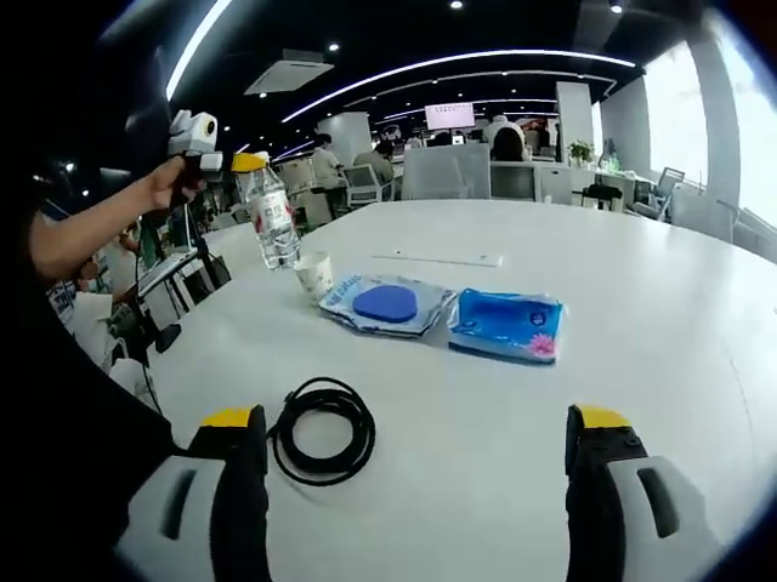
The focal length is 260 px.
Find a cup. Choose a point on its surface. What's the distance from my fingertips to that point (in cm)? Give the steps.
Where the fingertips would meet: at (430, 401), depth: about 12.8 cm
Cup: at (316, 274), depth: about 42.3 cm
Forward = object depth - fingertip depth = 42.3 - 12.8 = 29.5 cm
Right of the fingertips: about -17.1 cm
Down from the fingertips: about -9.3 cm
Total distance = sqrt(forward^2 + right^2 + down^2) = sqrt(29.5^2 + (-17.1)^2 + (-9.3)^2) = 35.3 cm
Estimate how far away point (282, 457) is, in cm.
21.1
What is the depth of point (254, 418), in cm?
8.0
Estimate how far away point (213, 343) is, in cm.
40.9
